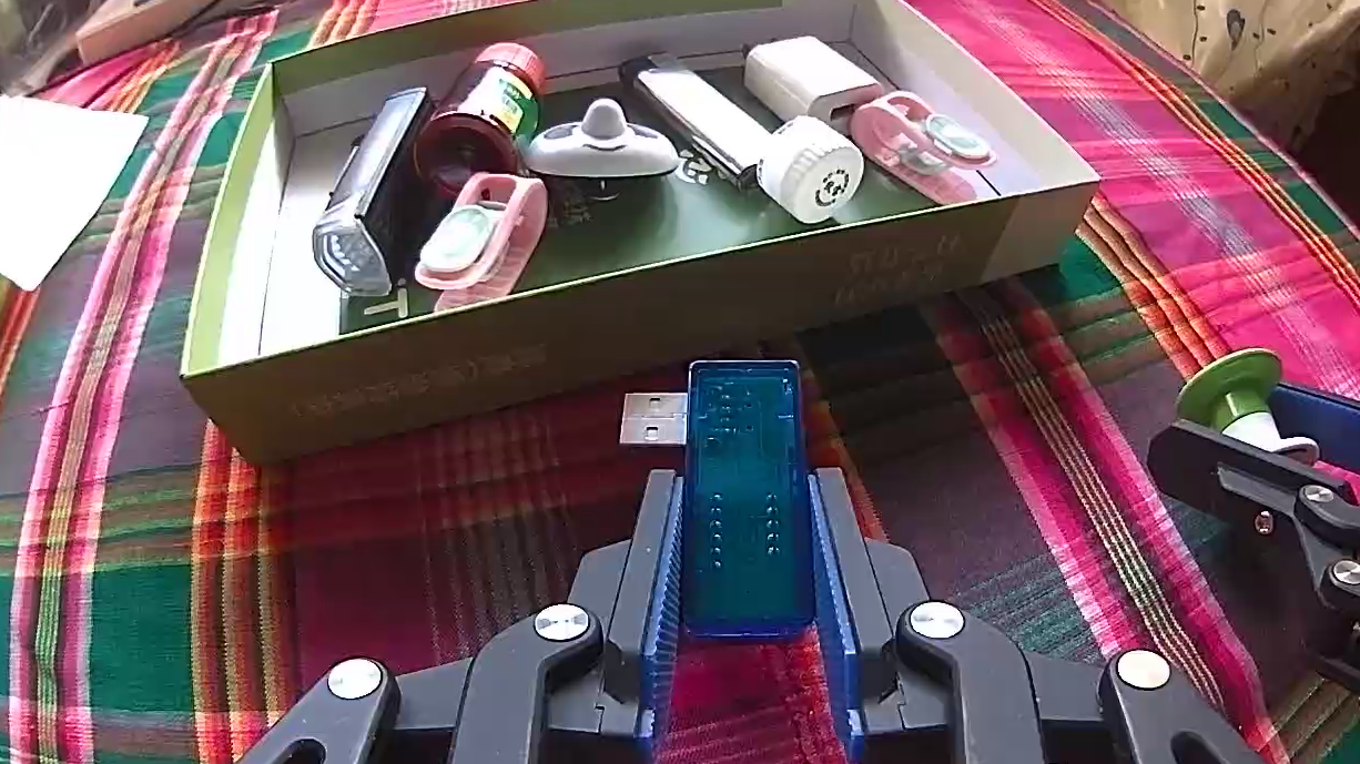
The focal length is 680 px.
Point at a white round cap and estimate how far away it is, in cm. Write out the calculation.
Pixel: (810, 169)
Edge pixels: (770, 136), (848, 200)
Size in pixels = sqrt((848 - 770)**2 + (200 - 136)**2) = 101 px
Actual size ~ 3.0 cm
Depth = focal length * actual size / size in pixels = 680 * 3.0 / 101 = 20.2 cm
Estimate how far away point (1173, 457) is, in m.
0.134
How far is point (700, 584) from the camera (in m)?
0.108
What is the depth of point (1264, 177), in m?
0.268
